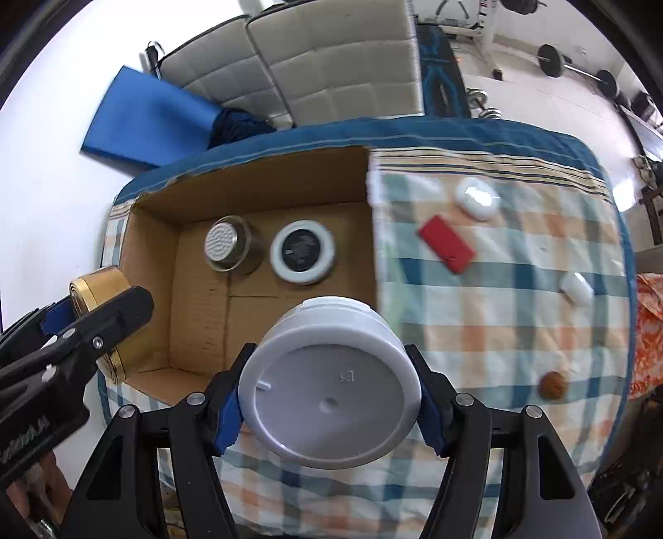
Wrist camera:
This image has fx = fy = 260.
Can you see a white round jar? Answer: Yes
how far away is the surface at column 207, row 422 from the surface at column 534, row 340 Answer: 32.0 cm
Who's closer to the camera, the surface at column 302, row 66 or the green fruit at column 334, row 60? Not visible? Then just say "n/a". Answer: n/a
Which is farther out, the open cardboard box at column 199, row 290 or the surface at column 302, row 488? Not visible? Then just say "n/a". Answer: The open cardboard box at column 199, row 290
